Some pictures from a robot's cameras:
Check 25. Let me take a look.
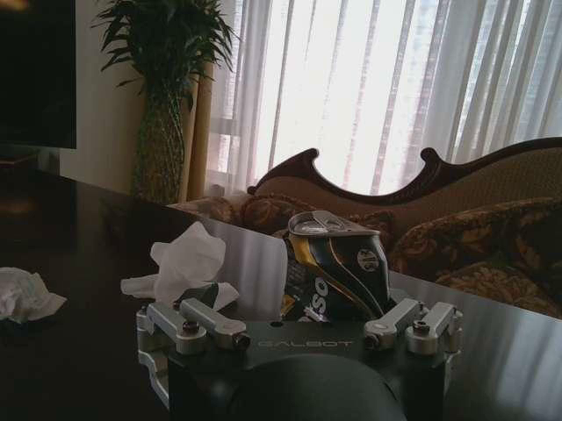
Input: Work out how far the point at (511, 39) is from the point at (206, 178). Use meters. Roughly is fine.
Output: 2.2
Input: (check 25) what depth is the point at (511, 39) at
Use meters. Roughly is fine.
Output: 1.8
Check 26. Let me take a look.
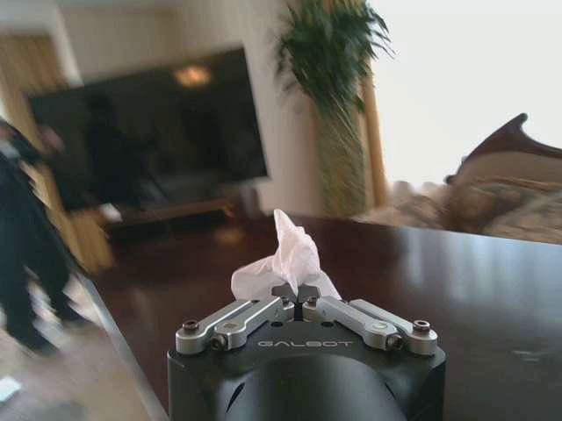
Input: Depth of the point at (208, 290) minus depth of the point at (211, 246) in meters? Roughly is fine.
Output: -0.2
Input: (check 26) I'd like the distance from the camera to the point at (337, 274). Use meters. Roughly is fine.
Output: 0.4
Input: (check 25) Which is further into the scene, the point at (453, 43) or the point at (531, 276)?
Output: point at (453, 43)
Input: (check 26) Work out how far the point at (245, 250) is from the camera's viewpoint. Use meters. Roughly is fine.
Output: 0.6
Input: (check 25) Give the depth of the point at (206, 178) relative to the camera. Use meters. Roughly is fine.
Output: 2.8
